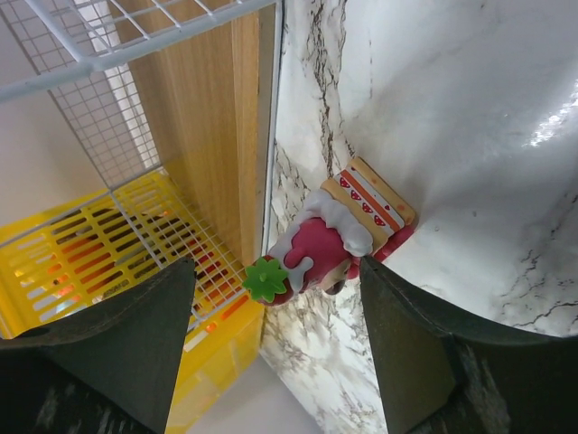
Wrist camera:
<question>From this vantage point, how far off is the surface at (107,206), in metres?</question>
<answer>About 0.458m.</answer>
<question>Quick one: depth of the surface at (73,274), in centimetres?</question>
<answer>About 40.0cm.</answer>
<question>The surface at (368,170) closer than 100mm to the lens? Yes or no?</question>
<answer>No.</answer>
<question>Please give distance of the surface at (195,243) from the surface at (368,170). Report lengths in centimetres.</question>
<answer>About 33.0cm.</answer>
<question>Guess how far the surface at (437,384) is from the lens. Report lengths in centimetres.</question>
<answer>About 7.2cm.</answer>
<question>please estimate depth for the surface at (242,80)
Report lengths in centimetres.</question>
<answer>About 17.6cm.</answer>
